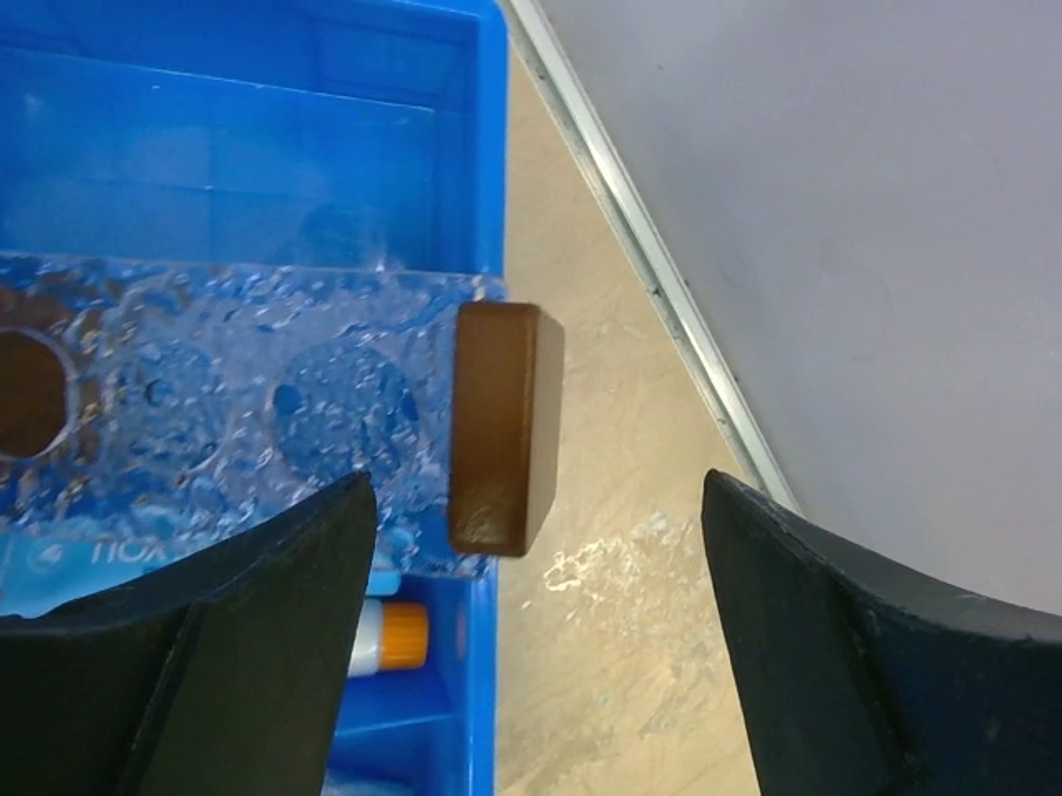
Report the longest visible dimension of the orange cap at pixel x=390, y=635.
A: 0.037 metres B: 0.026 metres
-> B
Does the orange cap at pixel x=390, y=635 stretch wider than 0.04 metres?
A: Yes B: No
-> B
Which is closer: the orange cap at pixel x=390, y=635, the brown end block at pixel x=503, y=427?
A: the orange cap B: the brown end block
-> B
